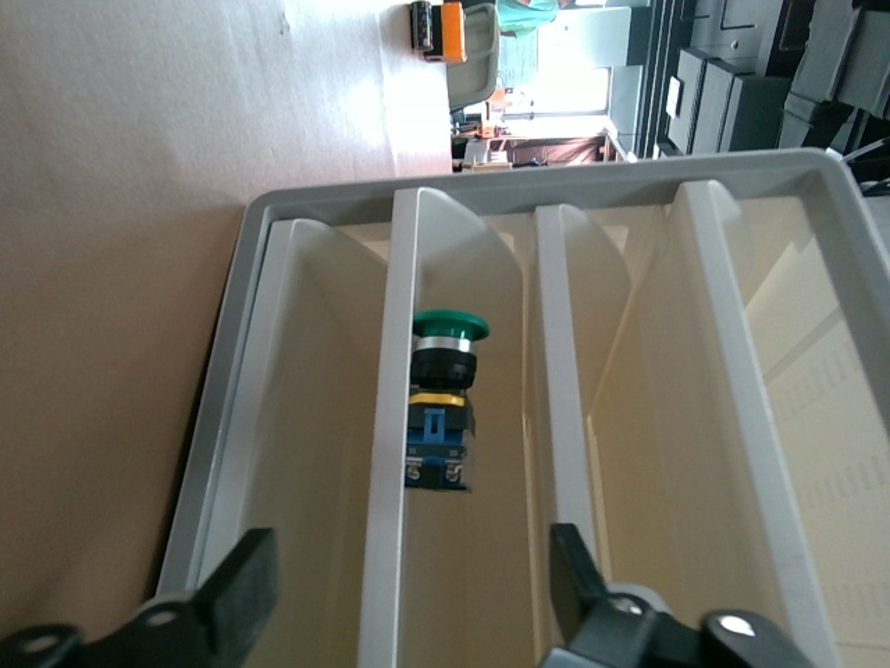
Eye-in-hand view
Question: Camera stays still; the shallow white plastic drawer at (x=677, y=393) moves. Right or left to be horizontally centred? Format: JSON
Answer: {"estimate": "left"}

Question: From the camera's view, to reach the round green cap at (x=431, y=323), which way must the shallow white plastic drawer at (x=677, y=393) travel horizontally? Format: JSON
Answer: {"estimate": "left"}

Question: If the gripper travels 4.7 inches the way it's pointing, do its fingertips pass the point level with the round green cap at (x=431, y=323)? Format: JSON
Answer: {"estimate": true}

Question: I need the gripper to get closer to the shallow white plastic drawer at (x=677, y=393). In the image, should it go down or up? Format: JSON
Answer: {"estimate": "up"}

